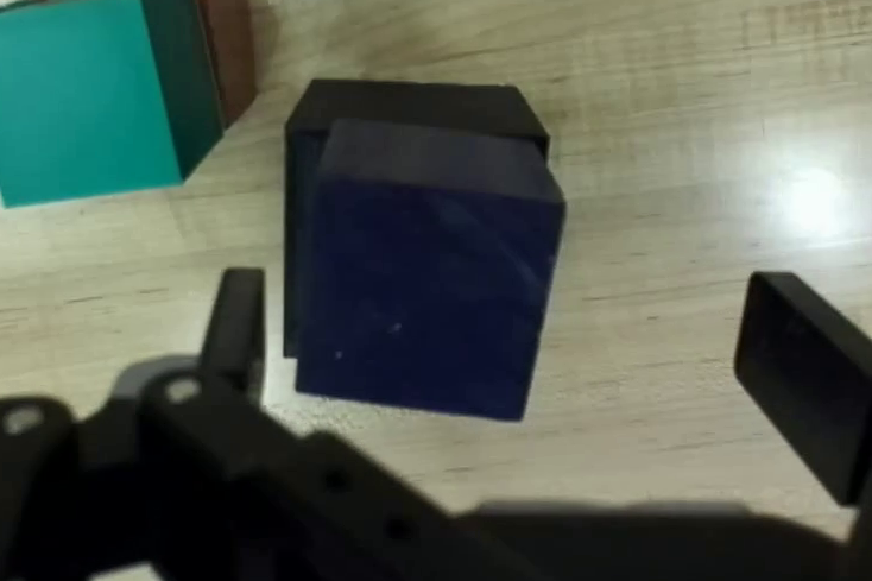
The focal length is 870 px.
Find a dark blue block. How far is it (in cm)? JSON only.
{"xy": [429, 302], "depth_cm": 17.3}
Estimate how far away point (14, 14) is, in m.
0.19
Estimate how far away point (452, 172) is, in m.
0.18
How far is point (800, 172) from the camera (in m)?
0.28
